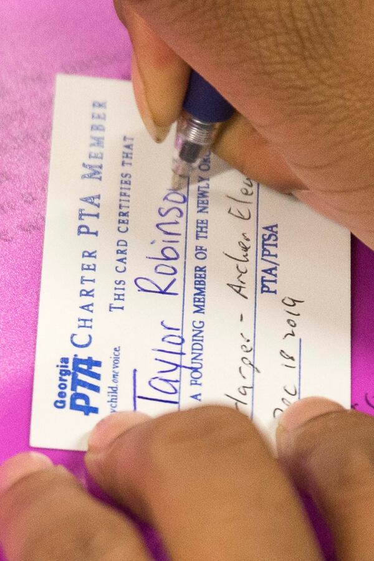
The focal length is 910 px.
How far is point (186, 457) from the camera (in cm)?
16.8
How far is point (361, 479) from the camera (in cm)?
17.6
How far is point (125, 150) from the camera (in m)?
0.20
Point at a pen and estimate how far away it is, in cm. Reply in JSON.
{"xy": [197, 125], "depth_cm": 18.7}
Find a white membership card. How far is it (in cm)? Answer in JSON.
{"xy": [177, 281], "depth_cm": 19.6}
